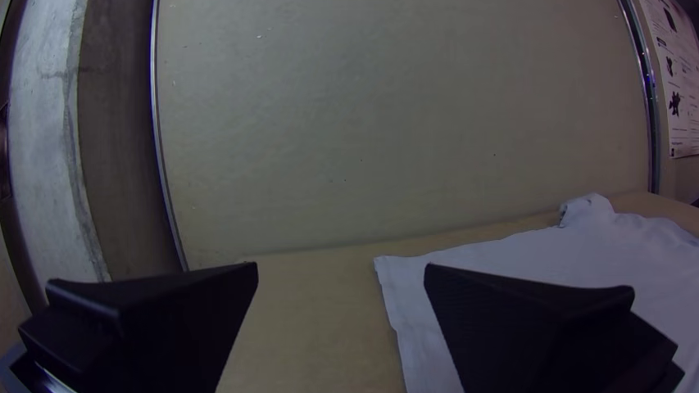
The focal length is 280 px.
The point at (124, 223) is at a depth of 46 cm.
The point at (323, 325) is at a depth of 30 cm.
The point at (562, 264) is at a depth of 31 cm.
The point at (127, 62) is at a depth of 45 cm.
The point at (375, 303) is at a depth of 34 cm.
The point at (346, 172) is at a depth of 57 cm.
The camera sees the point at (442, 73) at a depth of 53 cm.
